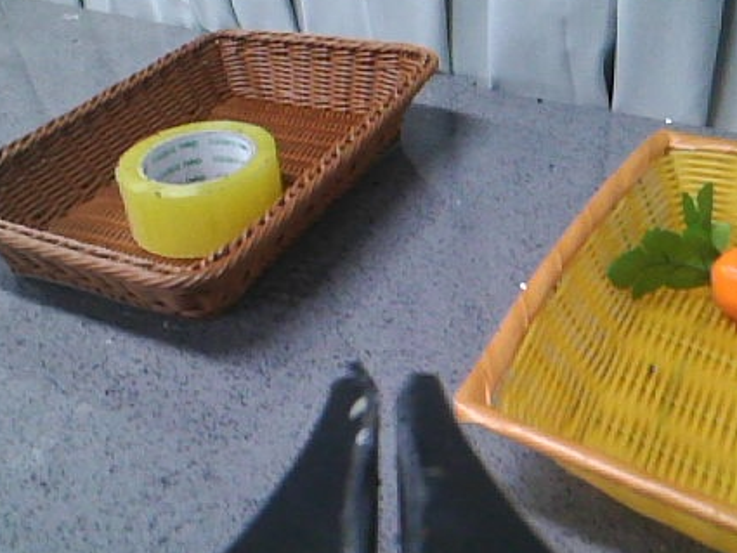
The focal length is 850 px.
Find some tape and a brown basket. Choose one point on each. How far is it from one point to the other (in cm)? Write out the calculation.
Tape: pixel (179, 205), depth ≈ 55.0 cm
Brown basket: pixel (332, 97), depth ≈ 74.9 cm
Gap across the image ≈ 13.0 cm
Depth gap = 74.9 - 55.0 = 19.9 cm
Straight-line distance = √(gap across the image² + depth gap²) = √(13.0² + 19.9²) = 23.8 cm
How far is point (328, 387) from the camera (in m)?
0.48
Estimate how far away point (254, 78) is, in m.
0.79
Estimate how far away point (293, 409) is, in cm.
46.5
